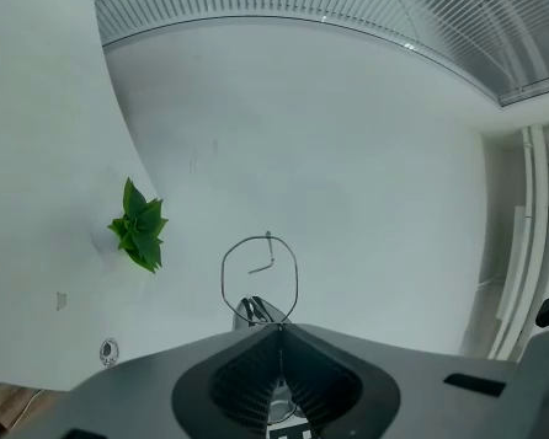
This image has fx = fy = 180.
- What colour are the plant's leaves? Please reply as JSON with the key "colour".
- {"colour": "green"}
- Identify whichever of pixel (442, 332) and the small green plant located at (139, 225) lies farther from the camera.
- My answer is pixel (442, 332).
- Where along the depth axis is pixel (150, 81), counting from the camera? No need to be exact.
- Close to 45 cm.
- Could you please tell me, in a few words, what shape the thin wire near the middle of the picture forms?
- A rounded loop
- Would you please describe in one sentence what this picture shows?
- A fisheye view from above a dark gripper shows a mostly bare white surface with a bent wire in front of the gripper, a small leafy plant to the left, and a ribbed grey panel along the top.
